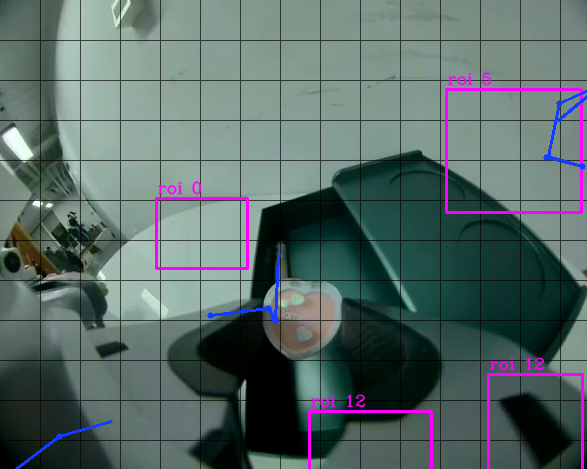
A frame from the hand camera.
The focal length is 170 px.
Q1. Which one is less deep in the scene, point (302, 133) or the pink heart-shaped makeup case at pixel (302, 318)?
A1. pink heart-shaped makeup case at pixel (302, 318)

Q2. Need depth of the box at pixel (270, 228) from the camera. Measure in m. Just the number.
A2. 0.229

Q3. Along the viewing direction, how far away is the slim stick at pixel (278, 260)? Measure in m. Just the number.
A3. 0.211

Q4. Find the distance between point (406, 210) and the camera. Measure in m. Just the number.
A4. 0.134

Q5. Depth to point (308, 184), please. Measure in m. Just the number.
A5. 0.315

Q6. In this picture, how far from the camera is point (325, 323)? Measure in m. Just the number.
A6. 0.095

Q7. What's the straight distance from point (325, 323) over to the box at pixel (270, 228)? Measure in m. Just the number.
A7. 0.156

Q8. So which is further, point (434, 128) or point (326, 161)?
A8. point (326, 161)

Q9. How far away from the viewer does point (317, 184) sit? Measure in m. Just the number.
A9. 0.308

